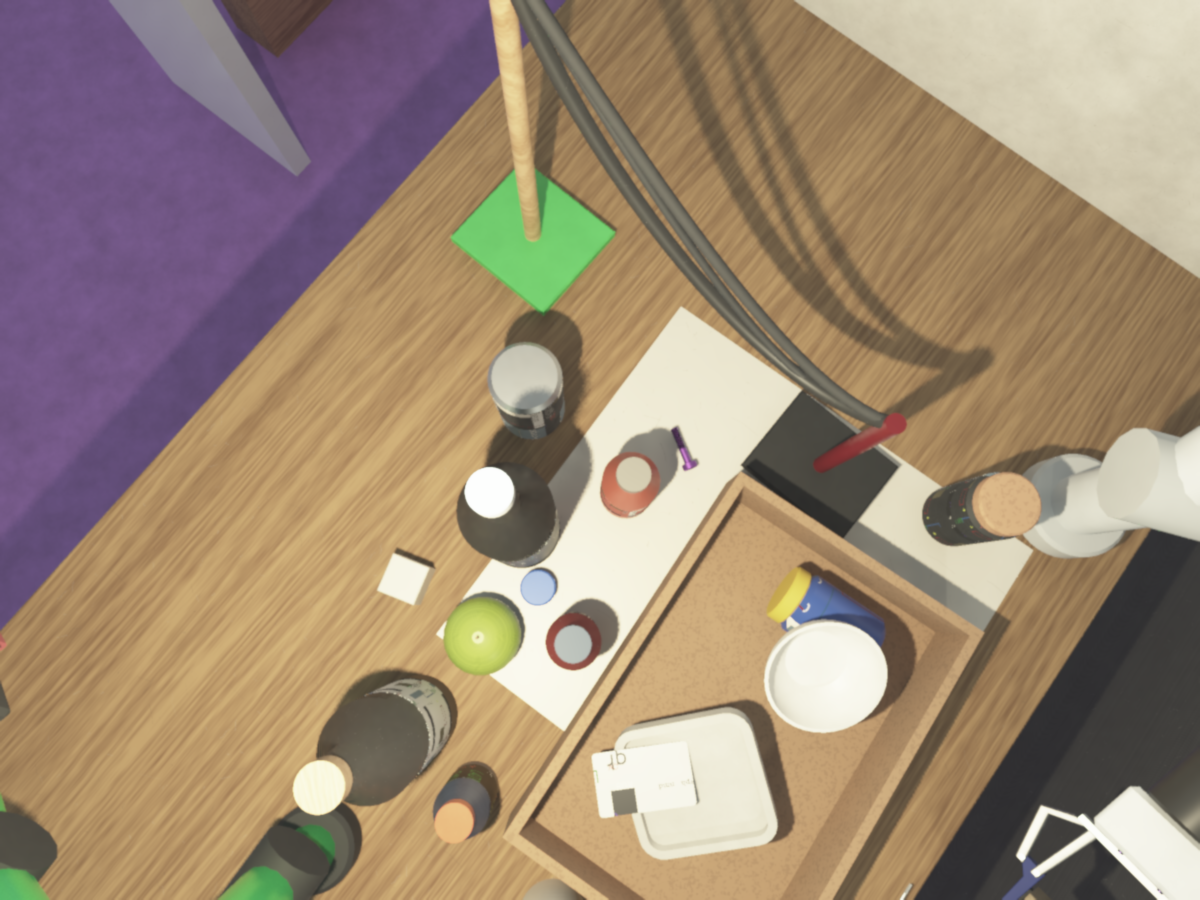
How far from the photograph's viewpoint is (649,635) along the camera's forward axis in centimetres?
79.5

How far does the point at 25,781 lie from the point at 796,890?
719 mm

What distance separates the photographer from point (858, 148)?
897 millimetres

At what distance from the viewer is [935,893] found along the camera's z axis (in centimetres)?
111.0

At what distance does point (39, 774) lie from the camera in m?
0.76

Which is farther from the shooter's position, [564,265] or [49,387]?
[49,387]

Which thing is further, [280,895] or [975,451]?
[975,451]

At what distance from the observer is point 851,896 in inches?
29.92

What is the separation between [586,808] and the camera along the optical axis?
0.77 meters

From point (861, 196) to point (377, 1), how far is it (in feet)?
5.17

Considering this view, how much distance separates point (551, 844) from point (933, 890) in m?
0.69

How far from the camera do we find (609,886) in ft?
2.36

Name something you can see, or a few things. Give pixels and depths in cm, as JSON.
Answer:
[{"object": "jar", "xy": [982, 510], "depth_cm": 70.5}, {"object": "block", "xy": [406, 579], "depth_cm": 76.5}]

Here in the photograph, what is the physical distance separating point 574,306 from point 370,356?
0.714ft

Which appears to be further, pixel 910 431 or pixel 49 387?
pixel 49 387

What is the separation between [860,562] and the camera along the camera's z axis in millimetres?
740

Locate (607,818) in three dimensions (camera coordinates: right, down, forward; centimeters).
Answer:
(0.7, 34.5, 76.4)

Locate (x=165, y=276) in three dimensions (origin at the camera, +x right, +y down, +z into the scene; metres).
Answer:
(-0.974, -0.389, 1.827)
